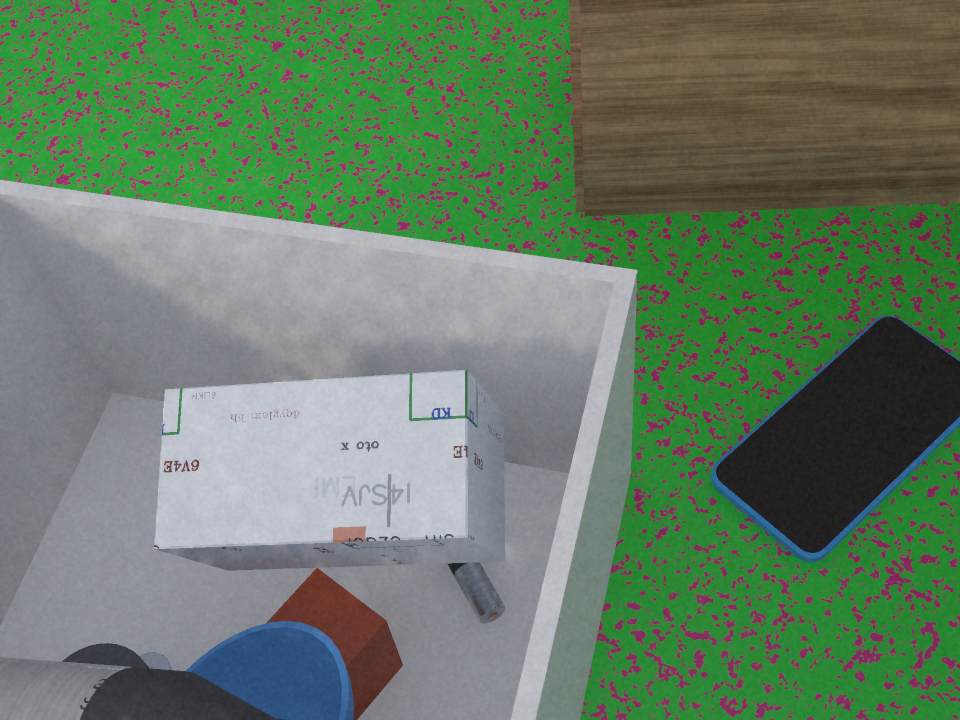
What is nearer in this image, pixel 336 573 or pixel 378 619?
pixel 378 619

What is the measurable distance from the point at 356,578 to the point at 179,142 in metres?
0.341

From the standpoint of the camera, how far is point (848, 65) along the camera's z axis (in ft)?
2.115

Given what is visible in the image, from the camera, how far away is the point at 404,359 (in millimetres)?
594

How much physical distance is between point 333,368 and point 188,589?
134mm

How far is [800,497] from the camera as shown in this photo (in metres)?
0.622

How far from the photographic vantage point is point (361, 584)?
621 millimetres

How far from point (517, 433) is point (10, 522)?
256 millimetres

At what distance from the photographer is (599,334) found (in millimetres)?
537

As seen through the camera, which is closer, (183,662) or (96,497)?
(183,662)

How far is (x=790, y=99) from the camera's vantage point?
0.665 m

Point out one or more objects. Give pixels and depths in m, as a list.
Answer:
- box [333,473]: 0.499 m

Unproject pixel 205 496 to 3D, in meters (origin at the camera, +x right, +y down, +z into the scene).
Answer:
(-0.112, 0.056, 0.508)

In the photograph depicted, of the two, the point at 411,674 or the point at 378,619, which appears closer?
the point at 378,619

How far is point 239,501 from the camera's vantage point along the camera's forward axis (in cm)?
50.4

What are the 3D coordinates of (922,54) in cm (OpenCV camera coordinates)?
(22.6, -15.6, 63.7)

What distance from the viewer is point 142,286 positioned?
598mm

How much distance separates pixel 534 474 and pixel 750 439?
0.370ft
